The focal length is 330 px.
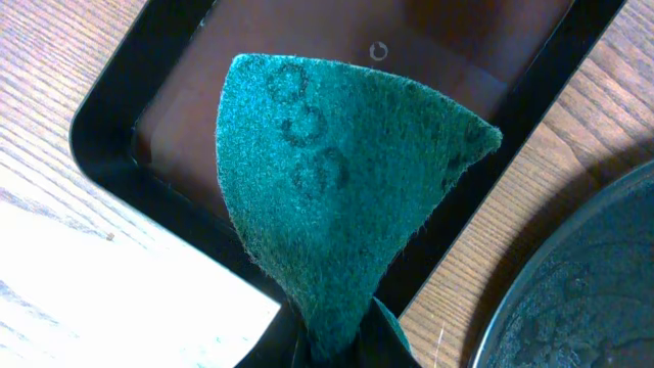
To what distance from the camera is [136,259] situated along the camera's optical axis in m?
0.202

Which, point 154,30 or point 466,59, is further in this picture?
point 466,59

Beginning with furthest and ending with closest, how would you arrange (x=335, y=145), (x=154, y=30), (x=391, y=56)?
(x=391, y=56), (x=154, y=30), (x=335, y=145)

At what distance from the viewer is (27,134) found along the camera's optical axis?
19.4cm

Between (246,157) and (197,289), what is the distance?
166 millimetres

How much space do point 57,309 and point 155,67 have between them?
16.1cm

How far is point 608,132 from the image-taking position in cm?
20.4

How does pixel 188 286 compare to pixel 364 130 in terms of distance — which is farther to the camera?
pixel 188 286

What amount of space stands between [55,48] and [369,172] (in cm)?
22.2

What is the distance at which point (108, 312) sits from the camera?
0.672 ft

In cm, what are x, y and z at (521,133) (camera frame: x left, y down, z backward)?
(-9.6, -2.6, -16.6)

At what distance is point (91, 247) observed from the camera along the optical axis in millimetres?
201

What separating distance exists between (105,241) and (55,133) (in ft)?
0.231

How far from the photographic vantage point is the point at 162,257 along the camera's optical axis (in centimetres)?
20.3

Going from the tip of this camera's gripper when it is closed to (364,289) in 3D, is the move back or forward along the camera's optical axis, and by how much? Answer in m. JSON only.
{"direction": "back", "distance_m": 0.027}

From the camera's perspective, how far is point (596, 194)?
0.203 metres

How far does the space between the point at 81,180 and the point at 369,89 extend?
0.674 feet

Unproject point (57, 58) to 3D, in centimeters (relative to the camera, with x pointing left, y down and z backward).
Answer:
(15.8, -7.3, -19.1)

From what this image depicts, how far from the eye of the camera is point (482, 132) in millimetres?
72

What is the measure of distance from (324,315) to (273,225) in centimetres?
2.1

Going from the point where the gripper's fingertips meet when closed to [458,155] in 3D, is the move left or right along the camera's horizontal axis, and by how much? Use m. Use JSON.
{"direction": "right", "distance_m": 0.028}

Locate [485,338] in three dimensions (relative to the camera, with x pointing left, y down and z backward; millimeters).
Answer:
(-95, 94, -200)

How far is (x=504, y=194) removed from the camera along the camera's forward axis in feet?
0.672

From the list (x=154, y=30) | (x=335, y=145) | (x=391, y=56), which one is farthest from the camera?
(x=391, y=56)

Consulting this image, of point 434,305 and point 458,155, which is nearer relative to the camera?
point 458,155

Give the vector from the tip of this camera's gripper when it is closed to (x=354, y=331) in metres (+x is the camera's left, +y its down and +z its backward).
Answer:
(-0.006, -0.003, 0.027)

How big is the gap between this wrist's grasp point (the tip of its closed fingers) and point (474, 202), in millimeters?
105
